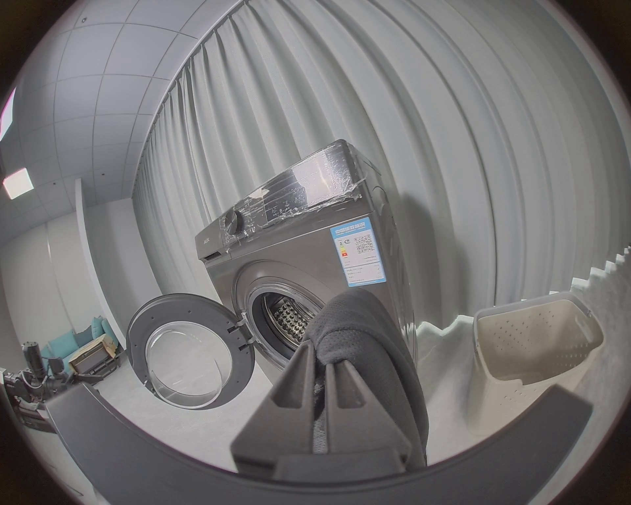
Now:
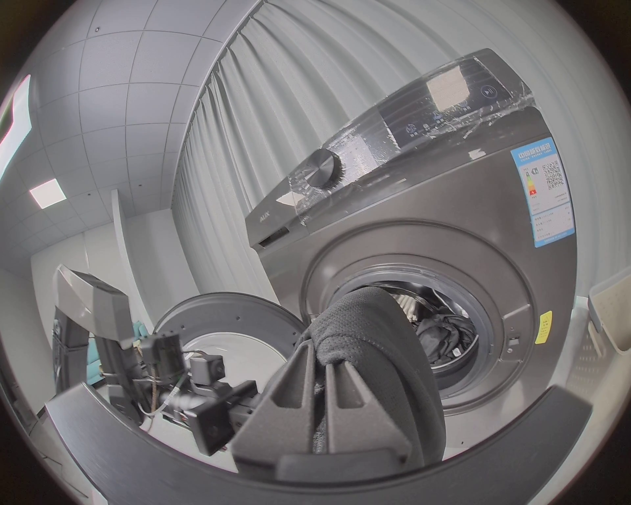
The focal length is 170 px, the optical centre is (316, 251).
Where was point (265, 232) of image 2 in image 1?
[207, 252]
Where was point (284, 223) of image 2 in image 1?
[217, 249]
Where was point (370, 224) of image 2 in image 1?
[260, 259]
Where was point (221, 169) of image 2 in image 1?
[183, 169]
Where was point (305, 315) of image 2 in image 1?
[238, 310]
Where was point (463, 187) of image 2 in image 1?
[302, 247]
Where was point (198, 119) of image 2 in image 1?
[165, 113]
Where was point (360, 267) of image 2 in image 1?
[261, 282]
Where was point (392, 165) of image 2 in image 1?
[266, 229]
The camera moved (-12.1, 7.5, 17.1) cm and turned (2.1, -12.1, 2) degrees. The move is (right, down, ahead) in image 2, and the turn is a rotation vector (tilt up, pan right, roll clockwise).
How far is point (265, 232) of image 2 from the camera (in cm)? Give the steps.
Match in image 1: (207, 252)
Lens distortion: too large to triangulate
Depth by eye ≈ 38.1 cm
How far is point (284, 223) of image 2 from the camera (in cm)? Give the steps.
Match in image 1: (217, 249)
Lens distortion: too large to triangulate
Depth by eye ≈ 32.8 cm
